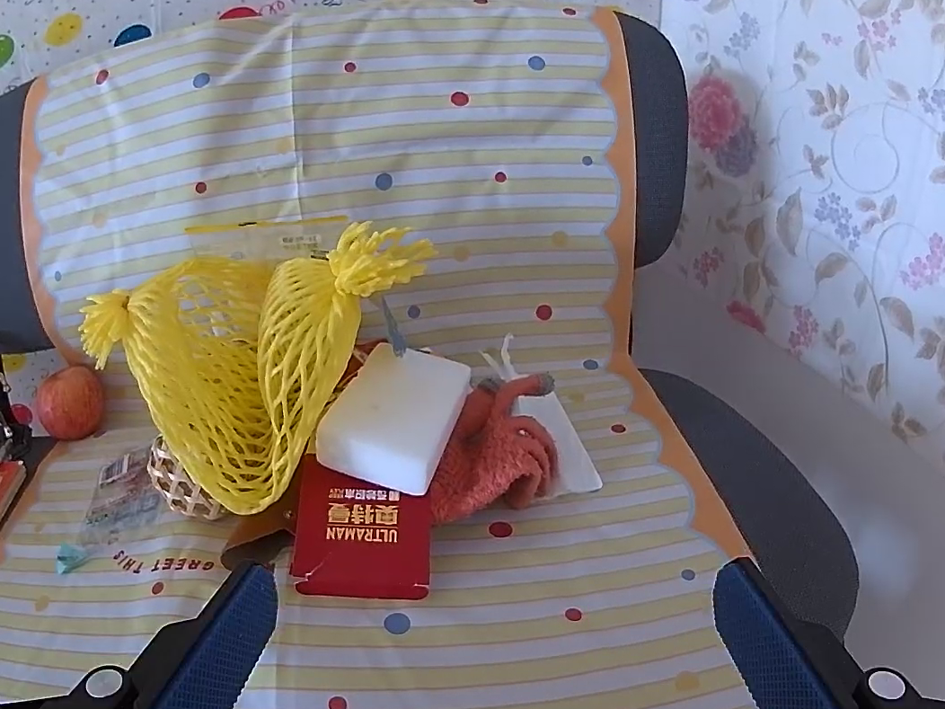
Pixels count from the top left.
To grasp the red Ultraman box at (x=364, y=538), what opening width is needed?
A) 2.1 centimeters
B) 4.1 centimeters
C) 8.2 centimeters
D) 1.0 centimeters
C)
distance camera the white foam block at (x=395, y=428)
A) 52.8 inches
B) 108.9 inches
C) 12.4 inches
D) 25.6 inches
C)
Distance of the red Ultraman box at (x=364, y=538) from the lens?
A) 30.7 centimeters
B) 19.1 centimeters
A)
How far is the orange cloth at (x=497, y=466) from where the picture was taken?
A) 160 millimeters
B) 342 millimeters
B)
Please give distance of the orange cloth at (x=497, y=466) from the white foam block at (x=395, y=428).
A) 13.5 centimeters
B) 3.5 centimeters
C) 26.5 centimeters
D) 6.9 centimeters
D)
